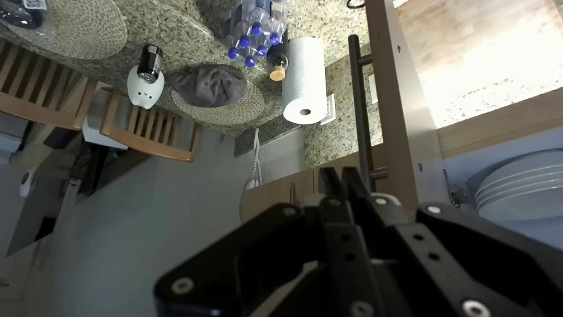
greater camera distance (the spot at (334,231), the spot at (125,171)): The spot at (125,171)
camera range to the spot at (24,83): 1.47 meters
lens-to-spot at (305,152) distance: 1.23 meters
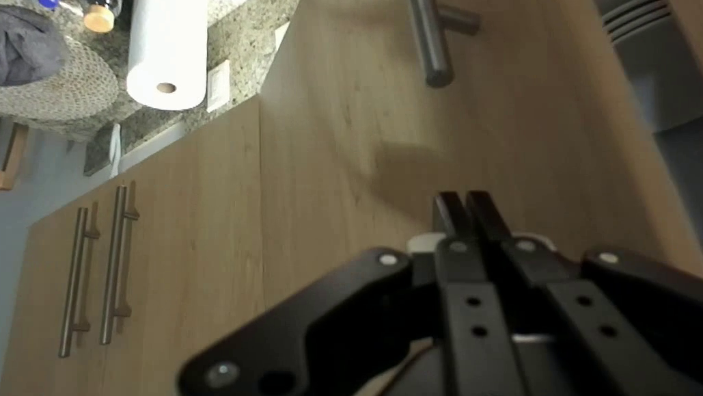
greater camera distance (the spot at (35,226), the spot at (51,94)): The spot at (51,94)
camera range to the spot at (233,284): 0.53 meters
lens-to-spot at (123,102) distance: 1.33 meters
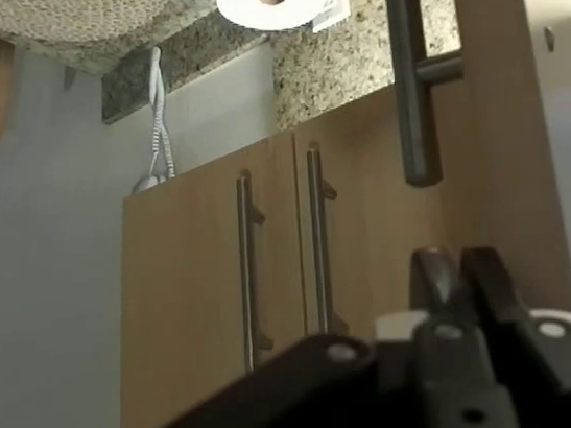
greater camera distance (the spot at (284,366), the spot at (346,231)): The spot at (346,231)
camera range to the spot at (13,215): 1.76 meters
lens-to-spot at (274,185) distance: 0.76 meters
